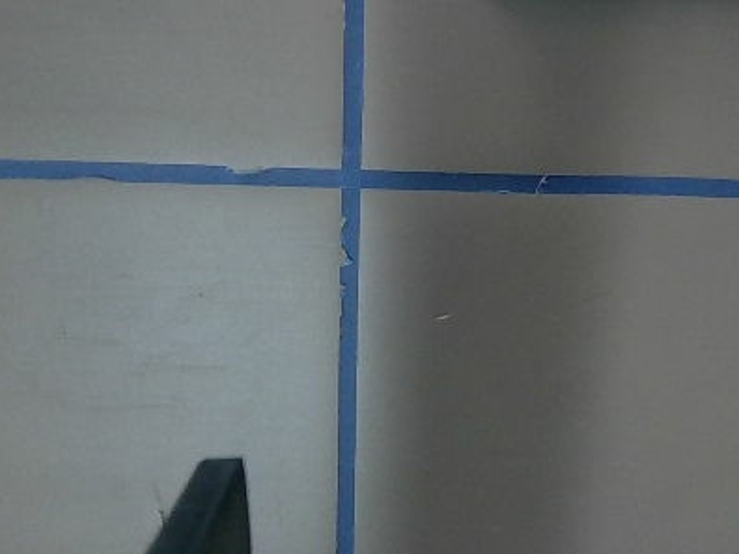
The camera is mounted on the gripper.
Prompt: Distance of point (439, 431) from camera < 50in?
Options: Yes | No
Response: Yes

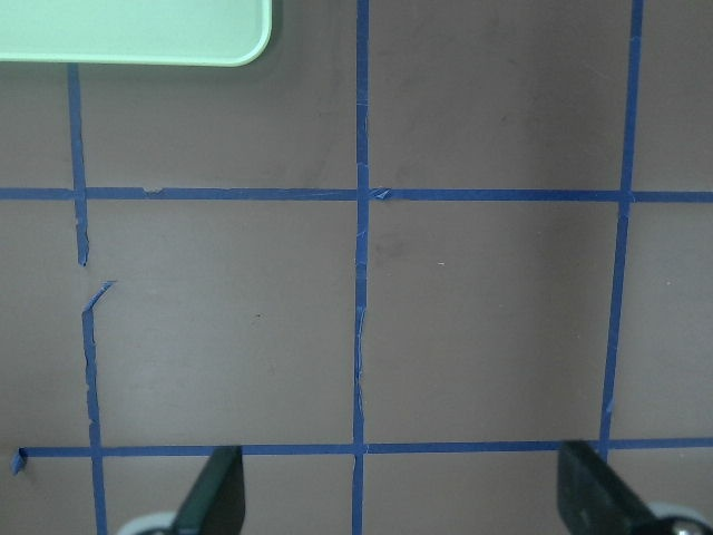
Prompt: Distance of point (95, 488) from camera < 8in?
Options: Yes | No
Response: No

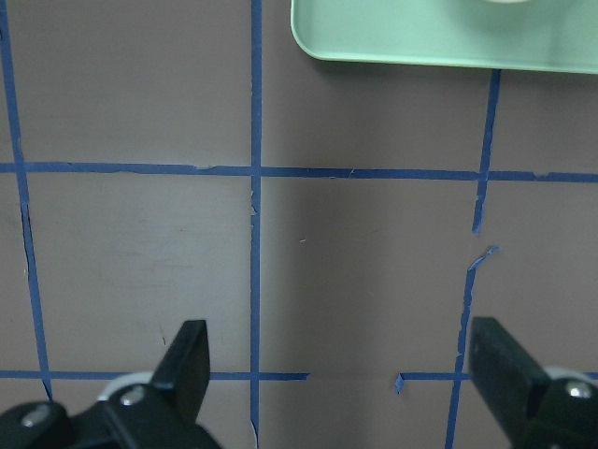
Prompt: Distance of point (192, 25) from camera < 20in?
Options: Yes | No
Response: Yes

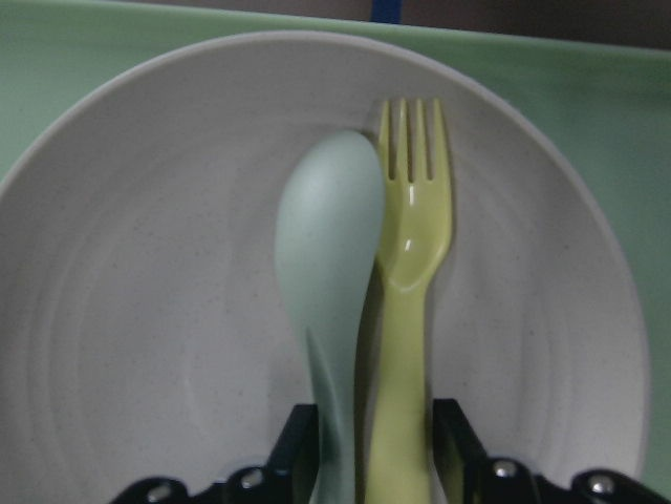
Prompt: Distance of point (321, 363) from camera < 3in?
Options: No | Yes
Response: No

